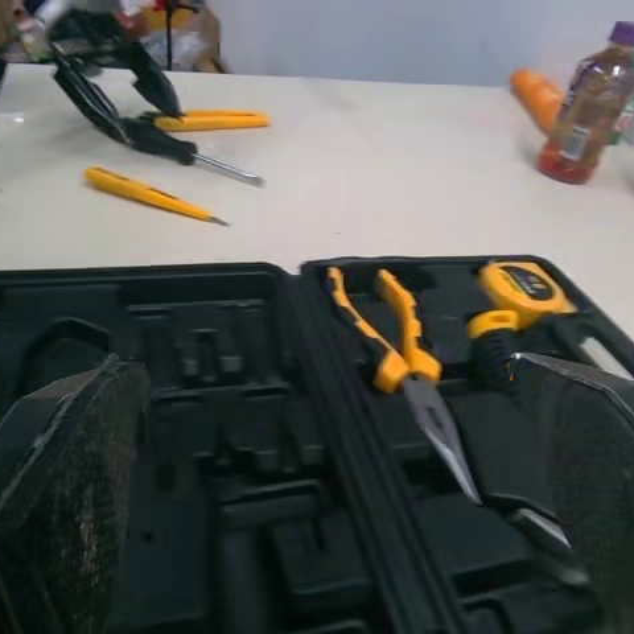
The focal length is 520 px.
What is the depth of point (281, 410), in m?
0.245
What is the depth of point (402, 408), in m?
0.250
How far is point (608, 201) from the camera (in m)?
0.551
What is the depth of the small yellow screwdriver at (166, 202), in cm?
43.6
